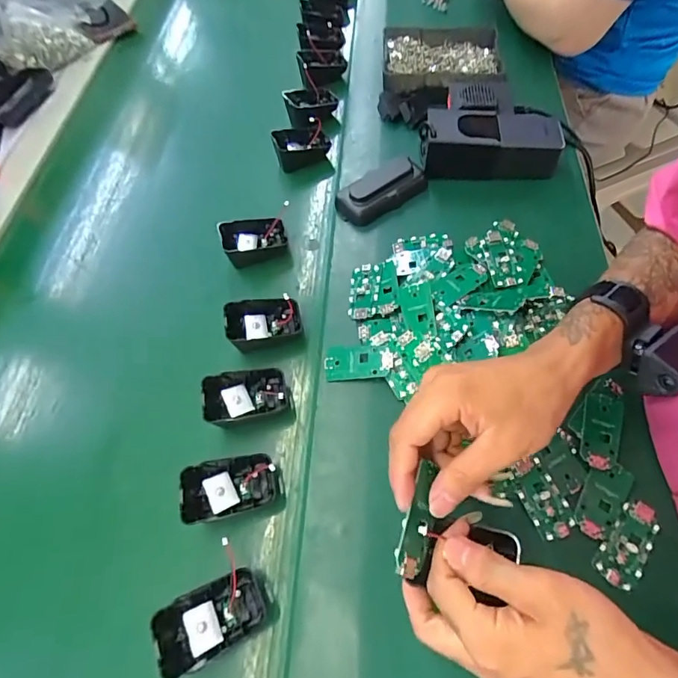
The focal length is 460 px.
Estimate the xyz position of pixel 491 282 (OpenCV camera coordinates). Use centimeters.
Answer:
(15.2, -5.6, 43.6)

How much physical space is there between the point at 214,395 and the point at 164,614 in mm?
157

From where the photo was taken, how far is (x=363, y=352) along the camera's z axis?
431 millimetres

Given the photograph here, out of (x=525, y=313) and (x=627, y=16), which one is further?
(x=627, y=16)

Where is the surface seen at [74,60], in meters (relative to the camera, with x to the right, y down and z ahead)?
(-0.410, -0.438, 0.740)

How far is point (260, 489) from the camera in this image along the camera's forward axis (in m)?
0.400

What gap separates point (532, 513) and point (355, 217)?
336mm

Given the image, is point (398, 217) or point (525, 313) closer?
point (525, 313)

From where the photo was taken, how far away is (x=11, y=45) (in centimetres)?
72.7

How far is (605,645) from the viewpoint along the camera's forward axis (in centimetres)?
23.1

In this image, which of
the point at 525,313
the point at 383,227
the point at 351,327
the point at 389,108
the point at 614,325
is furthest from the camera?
the point at 389,108

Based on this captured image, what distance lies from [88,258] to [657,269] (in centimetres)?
58.3

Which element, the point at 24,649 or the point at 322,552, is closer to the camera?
the point at 322,552

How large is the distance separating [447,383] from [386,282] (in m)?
0.210

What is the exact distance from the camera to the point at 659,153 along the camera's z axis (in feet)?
2.693

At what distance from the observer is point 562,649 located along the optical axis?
9.31 inches

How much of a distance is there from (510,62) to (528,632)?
0.627 metres

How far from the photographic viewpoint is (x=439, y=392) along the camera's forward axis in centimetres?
27.0

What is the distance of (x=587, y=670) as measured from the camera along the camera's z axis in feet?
0.756

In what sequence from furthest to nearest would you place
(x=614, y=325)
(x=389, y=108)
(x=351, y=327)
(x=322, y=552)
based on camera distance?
1. (x=389, y=108)
2. (x=351, y=327)
3. (x=322, y=552)
4. (x=614, y=325)

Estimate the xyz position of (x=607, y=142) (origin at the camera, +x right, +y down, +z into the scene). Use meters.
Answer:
(0.492, -0.359, 0.763)

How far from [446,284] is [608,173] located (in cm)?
63.6

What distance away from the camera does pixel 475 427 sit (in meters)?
0.280
